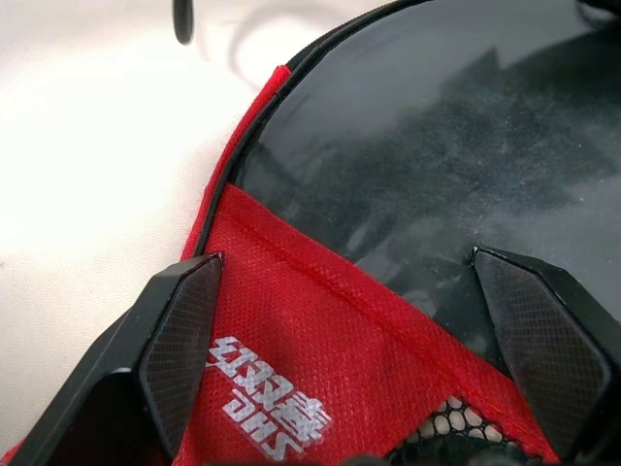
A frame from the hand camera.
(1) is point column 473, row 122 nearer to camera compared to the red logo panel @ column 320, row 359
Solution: no
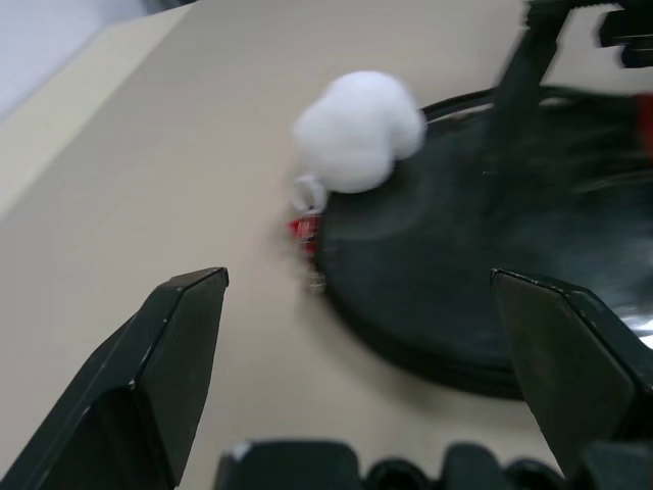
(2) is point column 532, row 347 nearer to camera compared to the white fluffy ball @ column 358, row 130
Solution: yes
